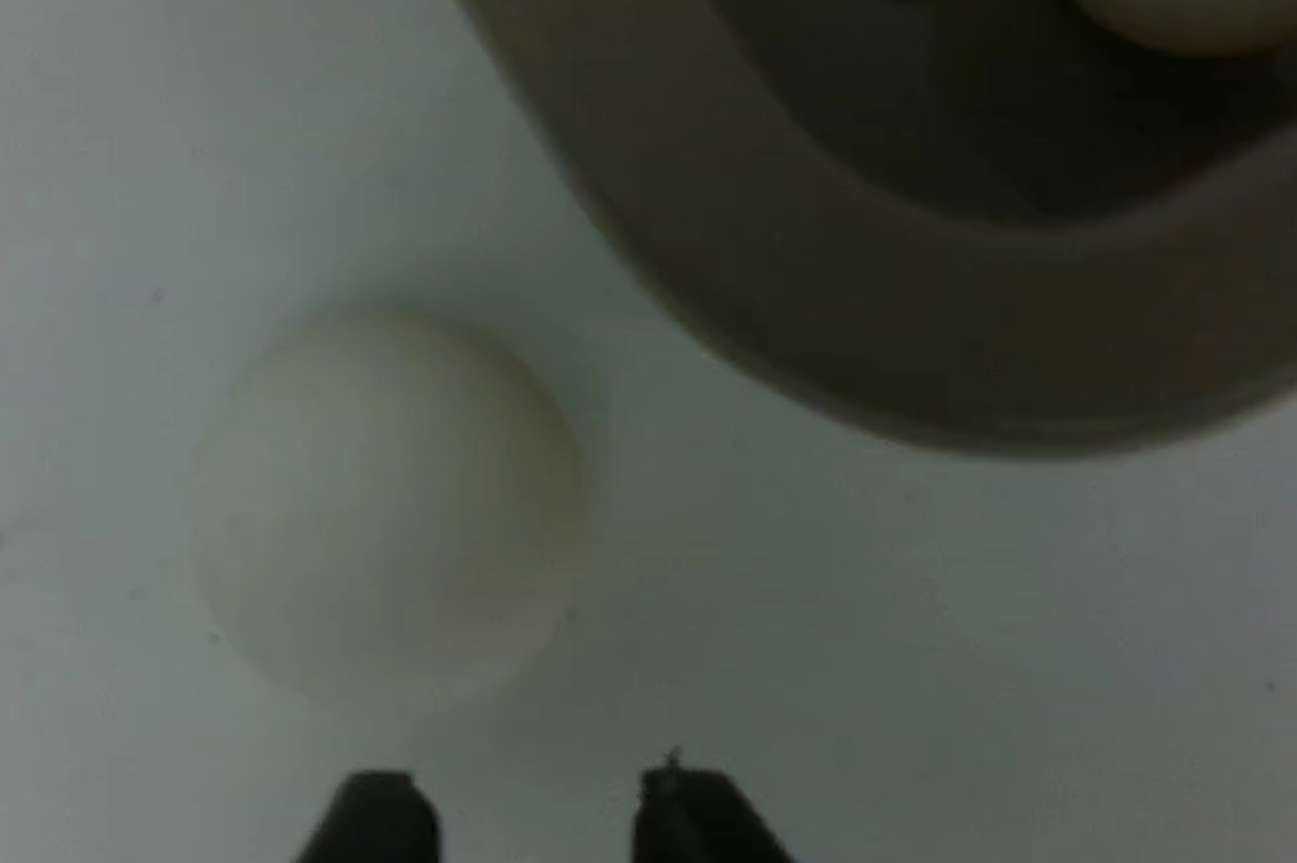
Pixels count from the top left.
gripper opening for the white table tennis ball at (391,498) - 4.4 cm
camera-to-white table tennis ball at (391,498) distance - 20.6 cm
